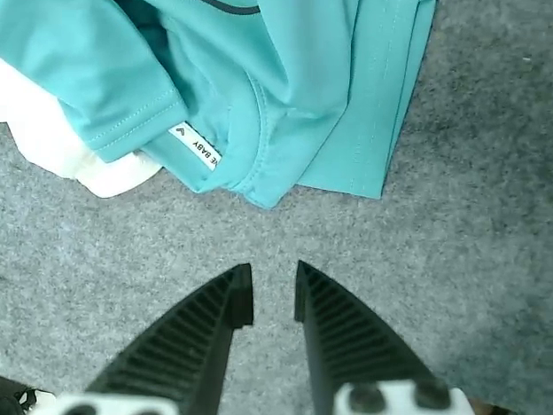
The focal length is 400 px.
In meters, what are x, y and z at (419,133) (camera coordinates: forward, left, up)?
(0.222, -0.079, 0.041)

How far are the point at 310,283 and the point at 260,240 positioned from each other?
12.2 centimetres

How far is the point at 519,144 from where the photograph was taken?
216 mm

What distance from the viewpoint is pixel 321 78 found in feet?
0.666

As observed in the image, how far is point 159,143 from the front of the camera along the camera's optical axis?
23.1 cm

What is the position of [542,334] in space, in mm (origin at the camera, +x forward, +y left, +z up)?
(228, -151, -72)

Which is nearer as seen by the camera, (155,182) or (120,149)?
(120,149)

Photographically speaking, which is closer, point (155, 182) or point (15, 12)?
point (15, 12)

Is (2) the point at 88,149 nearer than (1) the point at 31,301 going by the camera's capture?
Yes

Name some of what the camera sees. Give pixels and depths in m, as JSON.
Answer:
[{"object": "teal shirt", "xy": [286, 90], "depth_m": 0.201}, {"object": "white garment", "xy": [46, 139], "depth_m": 0.217}]

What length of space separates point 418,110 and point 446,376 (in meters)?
0.156

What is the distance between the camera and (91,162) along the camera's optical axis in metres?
0.230

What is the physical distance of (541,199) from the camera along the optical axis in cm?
21.9

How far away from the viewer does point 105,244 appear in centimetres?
26.5

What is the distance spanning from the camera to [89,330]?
27.7 centimetres

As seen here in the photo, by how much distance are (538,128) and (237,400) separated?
0.803 ft

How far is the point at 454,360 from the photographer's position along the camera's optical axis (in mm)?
237

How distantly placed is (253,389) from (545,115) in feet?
0.778
